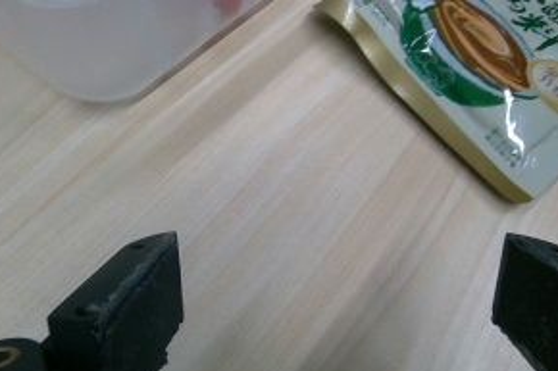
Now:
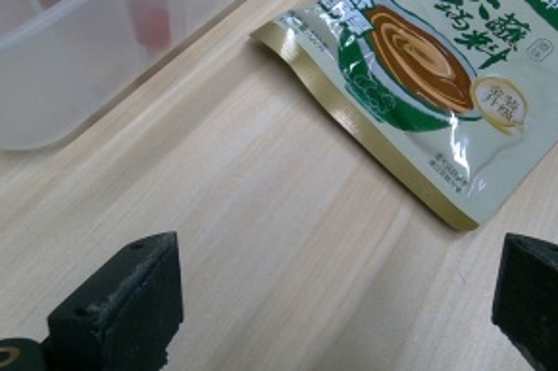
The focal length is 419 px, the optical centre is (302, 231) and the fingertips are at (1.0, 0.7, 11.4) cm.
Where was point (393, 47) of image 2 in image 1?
[454, 24]
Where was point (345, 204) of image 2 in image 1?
[403, 172]
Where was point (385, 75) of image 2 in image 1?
[446, 51]
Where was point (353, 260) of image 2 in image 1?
[411, 224]
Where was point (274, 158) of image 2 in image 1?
[335, 124]
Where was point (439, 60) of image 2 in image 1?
[497, 39]
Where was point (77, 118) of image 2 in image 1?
[150, 76]
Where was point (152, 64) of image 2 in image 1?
[221, 29]
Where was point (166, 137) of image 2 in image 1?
[232, 99]
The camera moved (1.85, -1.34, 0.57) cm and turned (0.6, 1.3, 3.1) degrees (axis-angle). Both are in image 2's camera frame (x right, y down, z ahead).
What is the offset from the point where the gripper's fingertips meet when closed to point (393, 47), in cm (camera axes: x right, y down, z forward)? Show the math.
Match in image 1: (454, 24)
Lens distortion: small
Without the rotation = (454, 24) rotated by (-0.6, -1.3, -3.1) degrees = (431, 23)
Disparity in x = 431 - 393 = 38 px
Pixels from centre = 431 - 302 = 129 px
Depth = (focal length * move right - pixels from centre * move ahead) / disparity = (419 * 1.85 - 129 * 0.57) / 38 = (775.15 - 73.53) / 38 = 701.62 / 38 = 18.5 cm
Right of the camera = (x - centre x) * depth / focal length = (393 - 302) * 18.5 / 419 = 4.0 cm
Down from the camera = (y - centre y) * depth / focal length = (47 - 231) * 18.5 / 419 = -8.1 cm
From the fingertips = (right, down, depth) - fingertips = (4.0, -8.1, 18.5) - (1.0, 0.7, 11.4) = (3.0, -8.8, 7.1) cm
Would closing now pinch that exact spot? no
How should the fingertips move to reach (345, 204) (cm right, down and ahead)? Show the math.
Match in image 1: (403, 172)
Lens distortion: small
Without the rotation = (403, 172) rotated by (-0.6, -1.3, -3.1) degrees = (390, 172)
Disparity in x = 390 - 345 = 45 px
Pixels from centre = 390 - 302 = 88 px
Depth = (focal length * move right - pixels from centre * move ahead) / disparity = (419 * 1.85 - 88 * 0.57) / 45 = (775.15 - 50.16) / 45 = 724.99 / 45 = 16.1 cm
Right of the camera = (x - centre x) * depth / focal length = (345 - 302) * 16.1 / 419 = 1.7 cm
Down from the camera = (y - centre y) * depth / focal length = (204 - 231) * 16.1 / 419 = -1.0 cm
From the fingertips = (right, down, depth) - fingertips = (1.7, -1.0, 16.1) - (1.0, 0.7, 11.4) = (0.7, -1.7, 4.7) cm
Would closing now pinch that exact spot? no
